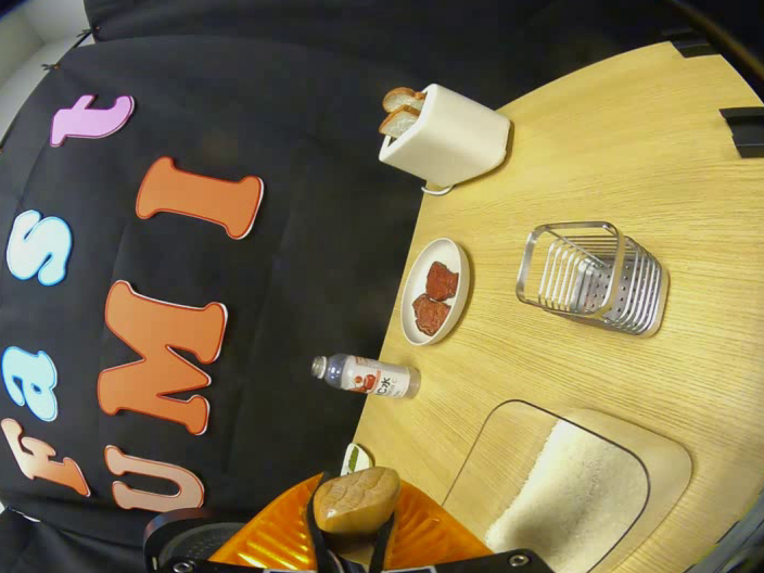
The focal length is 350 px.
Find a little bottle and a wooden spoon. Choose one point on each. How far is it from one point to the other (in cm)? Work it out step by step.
Little bottle: pixel (369, 376), depth ≈ 58.2 cm
Wooden spoon: pixel (358, 498), depth ≈ 9.0 cm
Offset in the image plane ≈ 6.1 cm
Depth offset = 58.2 - 9.0 = 49.2 cm
Distance = √(offset in the image plane² + depth offset²) = √(6.1² + 49.2²) = 49.6 cm
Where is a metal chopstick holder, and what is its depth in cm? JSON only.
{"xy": [590, 279], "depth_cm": 30.0}
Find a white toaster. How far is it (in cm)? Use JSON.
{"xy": [445, 134], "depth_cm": 42.7}
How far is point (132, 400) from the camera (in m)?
0.741
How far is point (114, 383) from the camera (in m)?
0.724
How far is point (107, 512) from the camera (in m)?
0.799
